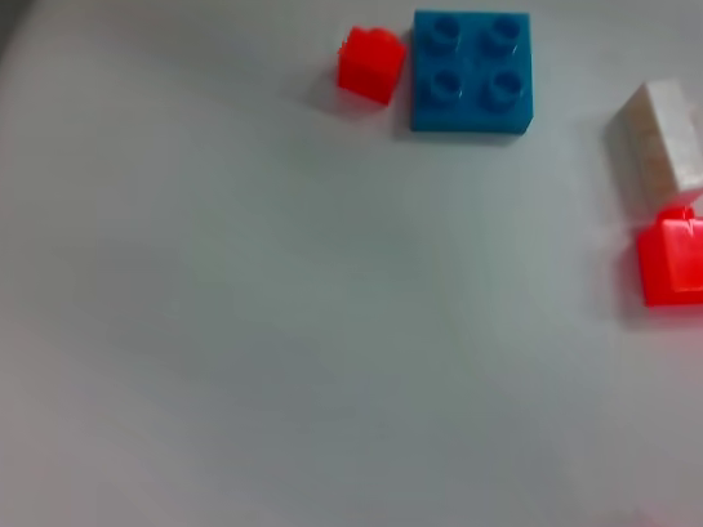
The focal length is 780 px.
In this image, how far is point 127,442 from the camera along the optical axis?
0.622ft

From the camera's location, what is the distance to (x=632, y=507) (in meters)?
0.191

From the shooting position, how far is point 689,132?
0.665 feet

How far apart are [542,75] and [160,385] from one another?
0.133 meters

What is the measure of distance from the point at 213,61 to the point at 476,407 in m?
0.117

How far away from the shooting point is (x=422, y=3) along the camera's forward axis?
226 millimetres

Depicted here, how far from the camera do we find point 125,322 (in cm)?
19.7

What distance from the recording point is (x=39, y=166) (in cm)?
20.7

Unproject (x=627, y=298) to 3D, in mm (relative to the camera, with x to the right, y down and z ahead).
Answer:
(71, 9, 206)

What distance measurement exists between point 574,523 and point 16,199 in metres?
0.162

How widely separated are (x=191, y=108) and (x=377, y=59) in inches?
2.05

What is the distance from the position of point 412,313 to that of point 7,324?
102 millimetres

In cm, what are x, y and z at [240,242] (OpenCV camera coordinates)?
(-2.9, -0.5, 20.5)

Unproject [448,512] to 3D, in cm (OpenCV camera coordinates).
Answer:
(2.3, 6.0, 18.9)

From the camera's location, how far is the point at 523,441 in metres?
0.194

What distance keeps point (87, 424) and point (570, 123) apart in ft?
0.489

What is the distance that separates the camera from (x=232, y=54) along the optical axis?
0.719 feet

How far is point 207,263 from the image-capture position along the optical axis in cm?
20.3
